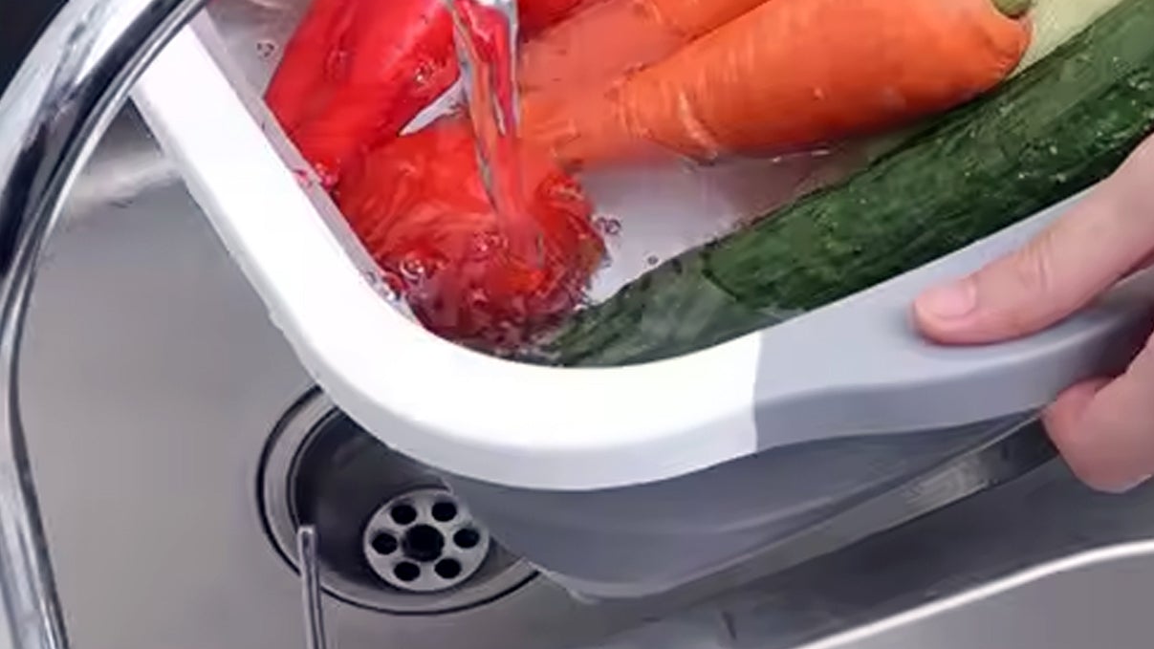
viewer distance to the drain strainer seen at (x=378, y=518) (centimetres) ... 106
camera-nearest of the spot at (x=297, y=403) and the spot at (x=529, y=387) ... spot at (x=529, y=387)
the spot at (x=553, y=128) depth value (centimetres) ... 96
